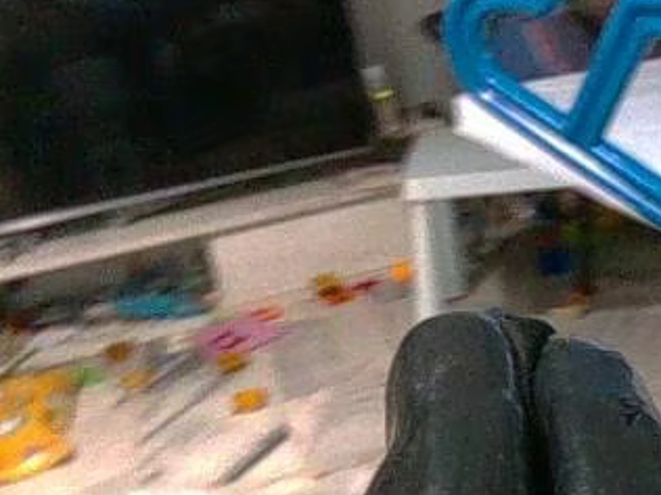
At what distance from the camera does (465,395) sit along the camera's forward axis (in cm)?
7.5

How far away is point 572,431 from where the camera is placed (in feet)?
0.228

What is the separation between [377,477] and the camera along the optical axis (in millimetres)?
72

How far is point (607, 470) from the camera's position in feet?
0.209

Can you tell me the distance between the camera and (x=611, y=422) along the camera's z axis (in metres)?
0.070
